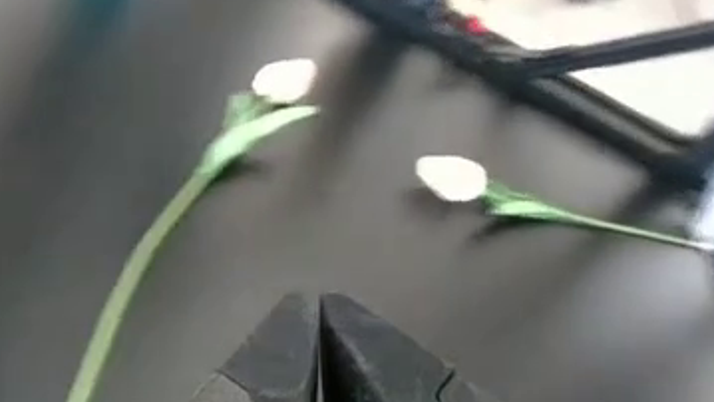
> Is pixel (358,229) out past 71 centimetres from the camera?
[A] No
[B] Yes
A
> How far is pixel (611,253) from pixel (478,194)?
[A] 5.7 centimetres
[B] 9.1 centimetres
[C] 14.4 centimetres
C
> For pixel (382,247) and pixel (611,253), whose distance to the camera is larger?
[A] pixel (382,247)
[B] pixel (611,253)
B
